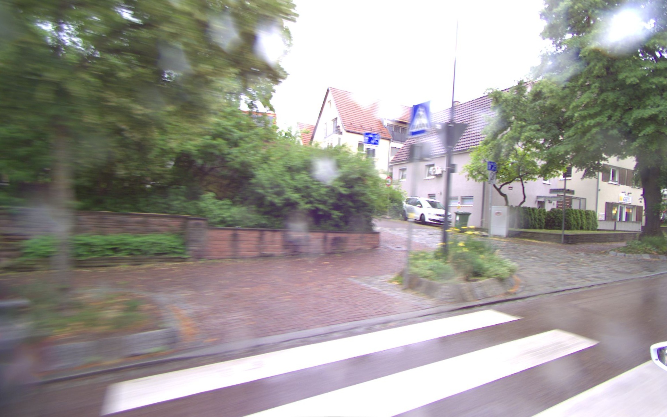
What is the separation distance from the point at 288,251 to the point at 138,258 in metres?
3.59

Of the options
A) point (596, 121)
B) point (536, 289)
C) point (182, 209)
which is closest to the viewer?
point (536, 289)

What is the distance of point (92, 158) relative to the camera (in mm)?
7320

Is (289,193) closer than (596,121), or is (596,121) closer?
(289,193)

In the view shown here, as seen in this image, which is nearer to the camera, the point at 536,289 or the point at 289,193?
the point at 536,289

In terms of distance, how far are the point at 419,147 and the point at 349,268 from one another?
3.36 metres

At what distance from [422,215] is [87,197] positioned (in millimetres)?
17509

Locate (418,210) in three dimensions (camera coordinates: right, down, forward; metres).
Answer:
(5.30, -0.04, 21.98)

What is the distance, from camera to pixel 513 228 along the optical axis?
1709 cm

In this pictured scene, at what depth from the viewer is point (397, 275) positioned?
687 centimetres

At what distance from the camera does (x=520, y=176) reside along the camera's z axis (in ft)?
66.3

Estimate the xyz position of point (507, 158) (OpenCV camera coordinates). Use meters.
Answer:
(9.62, -2.81, 19.19)

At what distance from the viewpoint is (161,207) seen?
9.05 metres

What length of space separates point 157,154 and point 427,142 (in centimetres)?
675

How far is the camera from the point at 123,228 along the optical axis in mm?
8320

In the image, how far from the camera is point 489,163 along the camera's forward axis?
1611 centimetres

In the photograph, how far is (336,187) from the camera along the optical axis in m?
9.40

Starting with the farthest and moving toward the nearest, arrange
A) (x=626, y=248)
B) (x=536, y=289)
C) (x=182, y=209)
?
(x=626, y=248) > (x=182, y=209) > (x=536, y=289)

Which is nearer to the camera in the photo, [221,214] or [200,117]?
[200,117]

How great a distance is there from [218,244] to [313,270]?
104 inches

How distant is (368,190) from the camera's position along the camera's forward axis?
33.1ft

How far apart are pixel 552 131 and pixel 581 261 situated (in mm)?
6893

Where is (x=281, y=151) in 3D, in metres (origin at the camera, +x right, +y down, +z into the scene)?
(-1.74, -1.83, 10.94)
